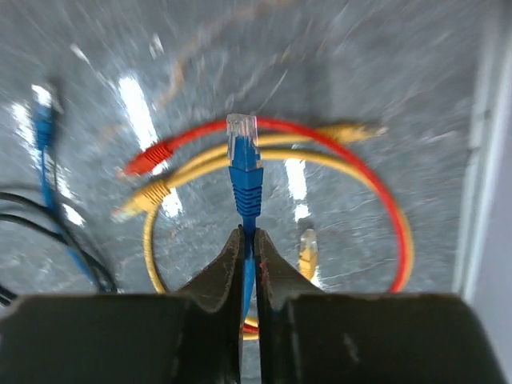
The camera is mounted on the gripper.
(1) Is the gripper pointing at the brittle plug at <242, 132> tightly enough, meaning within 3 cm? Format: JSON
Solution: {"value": false}
